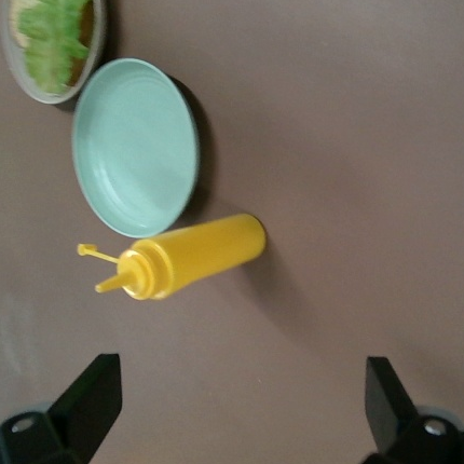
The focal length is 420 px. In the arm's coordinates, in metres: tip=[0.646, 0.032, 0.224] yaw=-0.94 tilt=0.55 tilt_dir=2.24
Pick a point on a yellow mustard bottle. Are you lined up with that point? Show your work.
Yellow mustard bottle: pixel (160, 264)
Spot straight below the gripper: (396, 252)
Gap right in the image ≈ -0.135 m
Gap up in the image ≈ 0.003 m
Image right, in the arm's axes = (cos(yaw), sin(yaw)) = (cos(-0.94), sin(-0.94)) = (0.590, -0.808)
Image up, in the arm's axes = (-sin(yaw), cos(yaw)) = (0.808, 0.590)
Move = gap right × image right + gap up × image up = -0.135 × (0.590, -0.808) + 0.003 × (0.808, 0.590) = (-0.077, 0.111) m
Goal = tip + move = (0.646, 0.032) + (-0.077, 0.111) = (0.569, 0.143) m
Distance to move = √((-0.077)² + 0.111²) = 0.135 m
Lined up (within 0.02 m)? 0.135 ≥ 0.02, so no
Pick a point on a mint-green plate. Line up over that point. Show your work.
Mint-green plate: pixel (134, 125)
Spot straight below the gripper: (396, 252)
Gap right in the image ≈ -0.305 m
Gap up in the image ≈ 0.118 m
Image right, in the arm's axes = (cos(yaw), sin(yaw)) = (cos(-0.94), sin(-0.94)) = (0.590, -0.808)
Image up, in the arm's axes = (-sin(yaw), cos(yaw)) = (0.808, 0.590)
Move = gap right × image right + gap up × image up = -0.305 × (0.590, -0.808) + 0.118 × (0.808, 0.590) = (-0.085, 0.316) m
Goal = tip + move = (0.646, 0.032) + (-0.085, 0.316) = (0.561, 0.348) m
Distance to move = √((-0.085)² + 0.316²) = 0.327 m
Lined up to begin with (within 0.02 m)? 0.327 ≥ 0.02, so no
